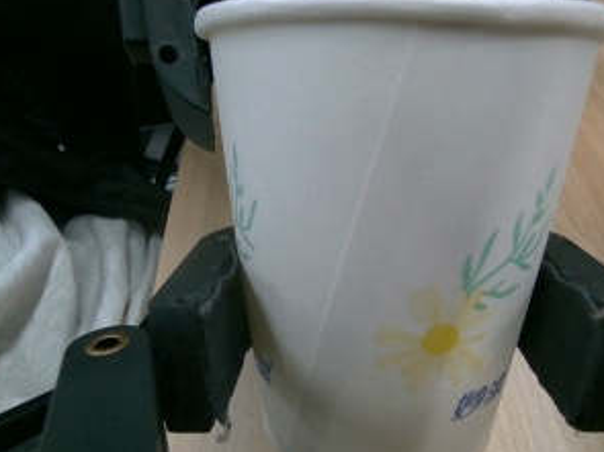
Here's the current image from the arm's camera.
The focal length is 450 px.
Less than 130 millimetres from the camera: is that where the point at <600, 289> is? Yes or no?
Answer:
yes
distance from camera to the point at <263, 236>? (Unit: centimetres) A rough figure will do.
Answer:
7 centimetres
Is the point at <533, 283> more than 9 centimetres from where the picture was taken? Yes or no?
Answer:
no
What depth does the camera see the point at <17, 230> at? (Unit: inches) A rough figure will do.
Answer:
11 inches
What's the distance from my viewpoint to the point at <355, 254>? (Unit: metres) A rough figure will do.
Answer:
0.06 metres
